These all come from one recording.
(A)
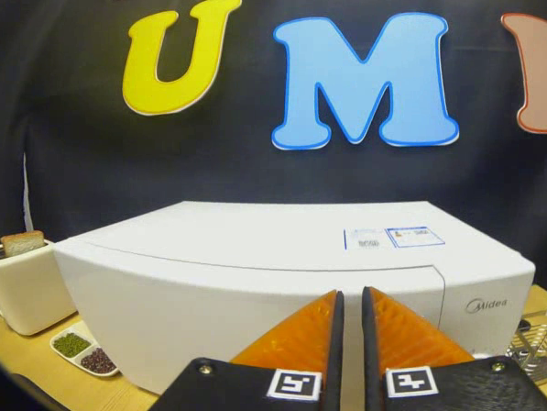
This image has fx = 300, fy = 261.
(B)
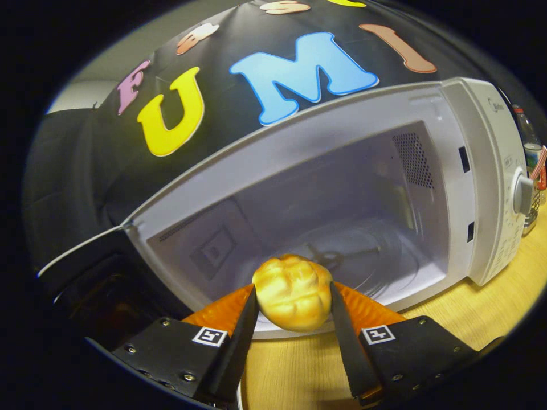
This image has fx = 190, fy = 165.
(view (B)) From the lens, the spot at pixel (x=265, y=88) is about 385 millimetres away.
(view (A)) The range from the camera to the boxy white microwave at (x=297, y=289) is 169 millimetres.
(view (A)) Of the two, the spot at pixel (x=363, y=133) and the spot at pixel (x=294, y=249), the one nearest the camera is the spot at pixel (x=294, y=249).
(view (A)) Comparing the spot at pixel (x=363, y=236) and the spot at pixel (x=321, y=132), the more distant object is the spot at pixel (x=321, y=132).
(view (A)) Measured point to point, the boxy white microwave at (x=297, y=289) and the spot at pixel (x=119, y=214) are 625 millimetres apart.
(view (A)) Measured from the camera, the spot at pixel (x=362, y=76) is 456 millimetres away.
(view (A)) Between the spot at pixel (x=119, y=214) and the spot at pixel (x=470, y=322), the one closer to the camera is the spot at pixel (x=470, y=322).
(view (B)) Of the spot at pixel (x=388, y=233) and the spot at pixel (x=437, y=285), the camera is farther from the spot at pixel (x=388, y=233).
